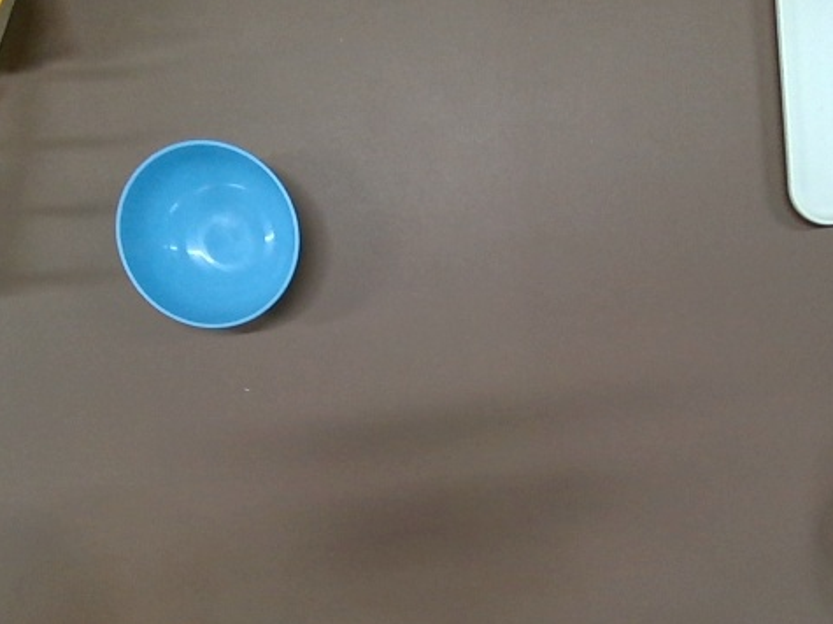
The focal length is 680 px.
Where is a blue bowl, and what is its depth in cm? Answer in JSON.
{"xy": [206, 226], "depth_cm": 53.7}
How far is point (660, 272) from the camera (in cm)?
55.2
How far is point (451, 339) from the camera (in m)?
0.562
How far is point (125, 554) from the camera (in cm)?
59.8
